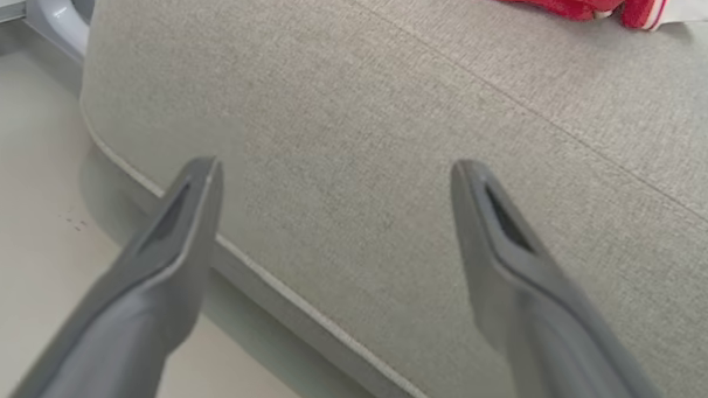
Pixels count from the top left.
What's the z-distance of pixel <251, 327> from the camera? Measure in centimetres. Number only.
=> 53.4
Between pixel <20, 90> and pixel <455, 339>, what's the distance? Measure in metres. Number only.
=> 0.547
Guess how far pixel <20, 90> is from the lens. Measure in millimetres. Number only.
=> 618
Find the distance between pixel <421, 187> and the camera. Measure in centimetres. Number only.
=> 33.5
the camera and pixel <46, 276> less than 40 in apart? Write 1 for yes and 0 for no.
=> 1
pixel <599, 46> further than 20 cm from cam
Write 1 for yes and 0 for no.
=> 1
